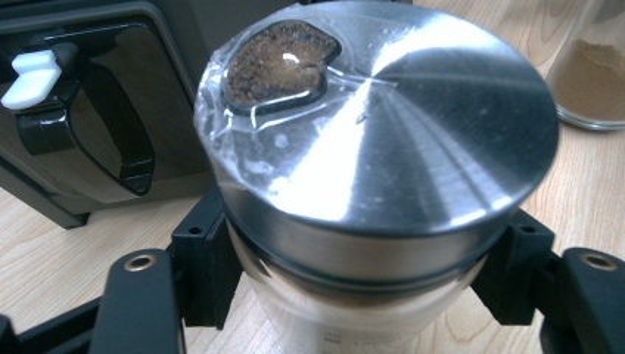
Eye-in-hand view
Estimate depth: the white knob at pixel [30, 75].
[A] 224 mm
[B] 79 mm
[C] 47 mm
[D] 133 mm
B

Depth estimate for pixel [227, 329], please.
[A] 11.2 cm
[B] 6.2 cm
A

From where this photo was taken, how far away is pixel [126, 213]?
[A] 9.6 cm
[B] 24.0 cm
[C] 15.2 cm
C

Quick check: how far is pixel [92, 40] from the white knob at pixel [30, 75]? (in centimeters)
1.7 cm

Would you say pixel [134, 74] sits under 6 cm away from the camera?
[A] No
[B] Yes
A

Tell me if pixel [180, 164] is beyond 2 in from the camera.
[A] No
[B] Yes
B

